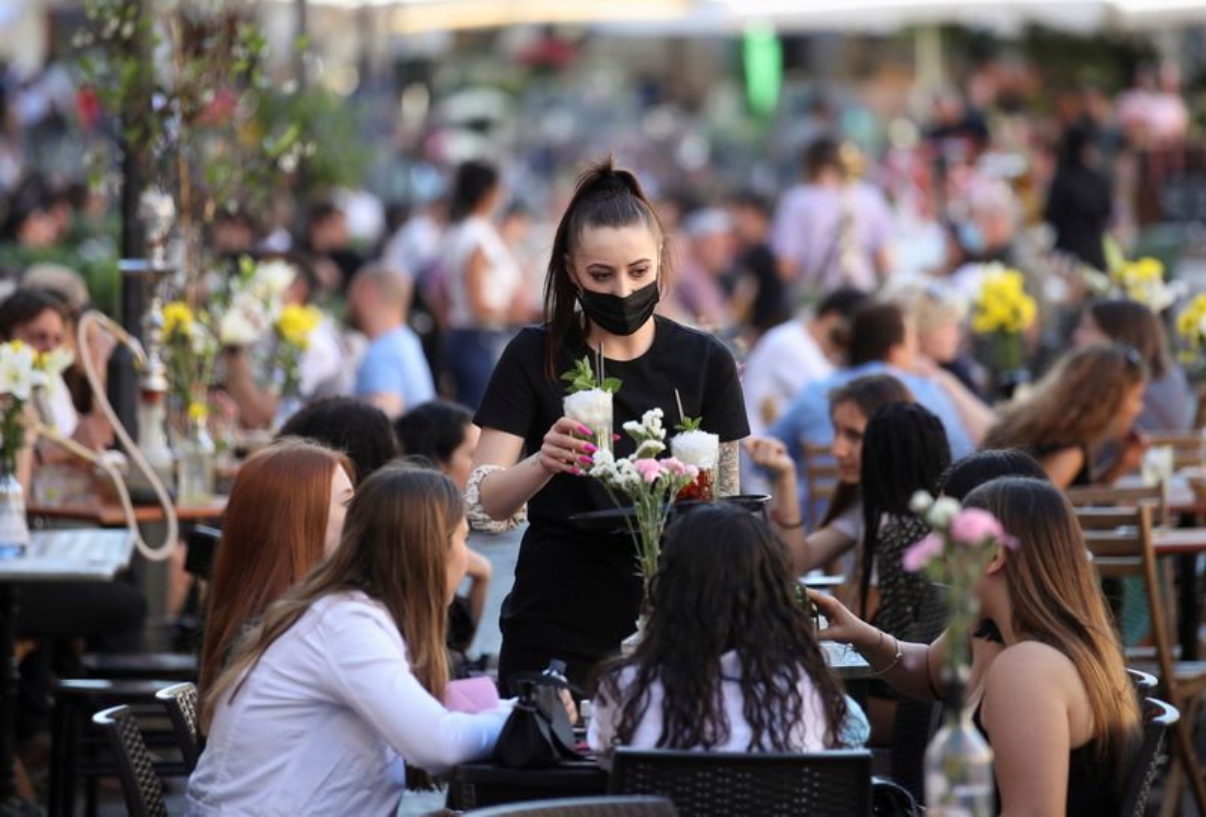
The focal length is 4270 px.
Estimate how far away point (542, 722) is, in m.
7.06
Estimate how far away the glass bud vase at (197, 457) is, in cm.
1425.0
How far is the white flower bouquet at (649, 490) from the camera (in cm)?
760.9
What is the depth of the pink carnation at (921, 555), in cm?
582.6
